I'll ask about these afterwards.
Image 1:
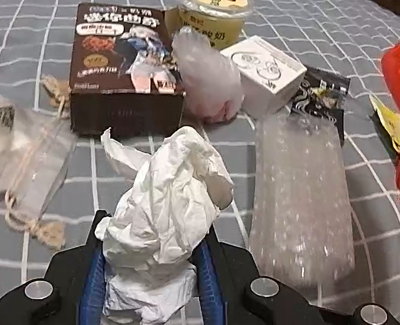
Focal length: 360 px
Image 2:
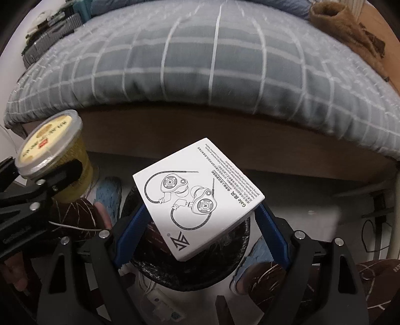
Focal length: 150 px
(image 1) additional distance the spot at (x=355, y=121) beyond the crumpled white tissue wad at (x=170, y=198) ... 0.274 metres.
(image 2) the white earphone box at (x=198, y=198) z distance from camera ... 0.097 metres.
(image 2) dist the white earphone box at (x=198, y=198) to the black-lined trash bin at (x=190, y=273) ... 0.287 metres.
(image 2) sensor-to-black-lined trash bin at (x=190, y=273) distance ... 0.278 metres.
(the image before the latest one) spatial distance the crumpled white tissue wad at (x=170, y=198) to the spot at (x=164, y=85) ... 0.193 metres.
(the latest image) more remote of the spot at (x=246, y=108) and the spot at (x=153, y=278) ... The spot at (x=153, y=278).
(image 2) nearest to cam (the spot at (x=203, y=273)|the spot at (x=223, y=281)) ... The spot at (x=203, y=273).
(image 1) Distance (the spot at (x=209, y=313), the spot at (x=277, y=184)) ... 0.169 metres.
